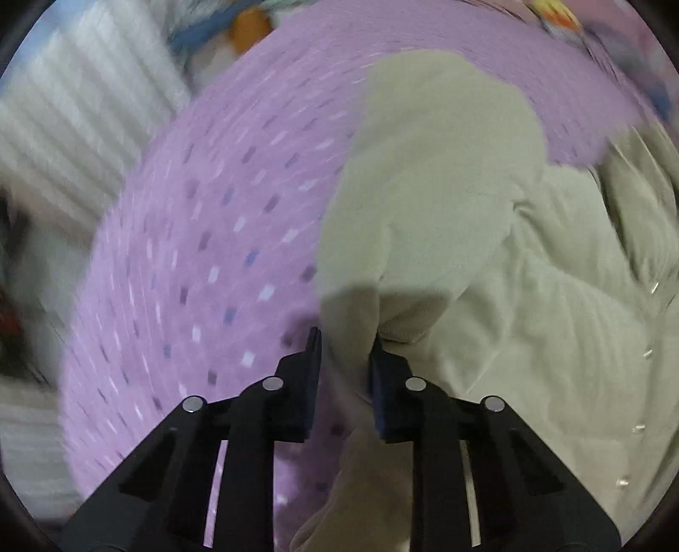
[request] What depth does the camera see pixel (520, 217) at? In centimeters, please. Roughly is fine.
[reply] 16 cm.
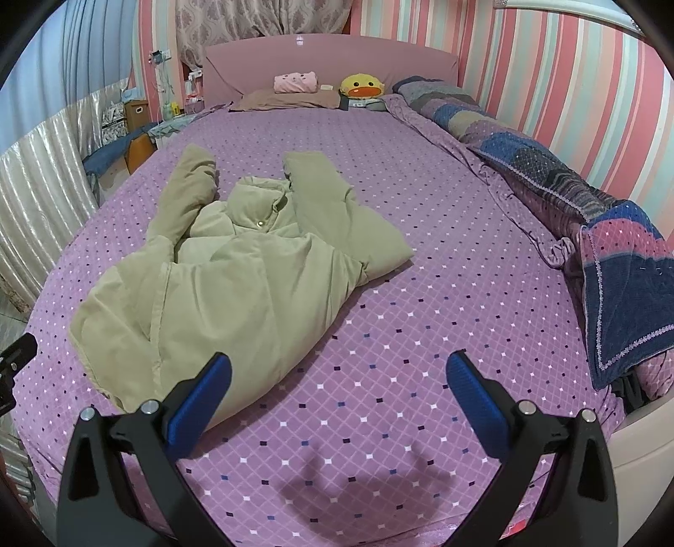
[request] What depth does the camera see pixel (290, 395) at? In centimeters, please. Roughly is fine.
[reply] 31 cm.
